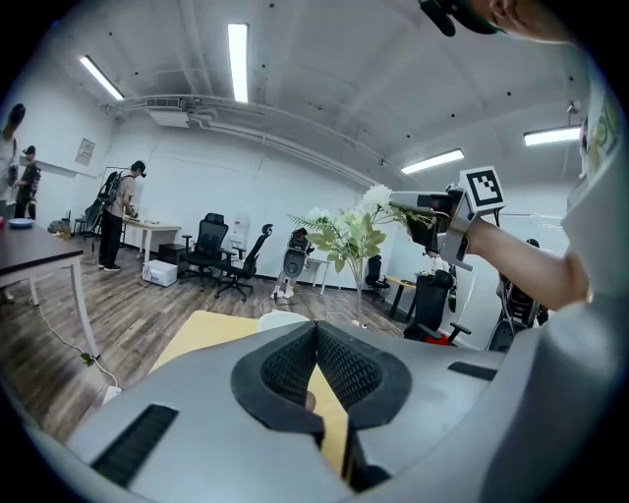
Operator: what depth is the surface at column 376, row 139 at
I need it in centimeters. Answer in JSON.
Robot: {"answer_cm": 320}
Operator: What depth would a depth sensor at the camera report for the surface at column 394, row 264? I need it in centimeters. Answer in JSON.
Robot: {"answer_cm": 423}
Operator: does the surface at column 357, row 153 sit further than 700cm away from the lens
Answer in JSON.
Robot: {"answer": false}
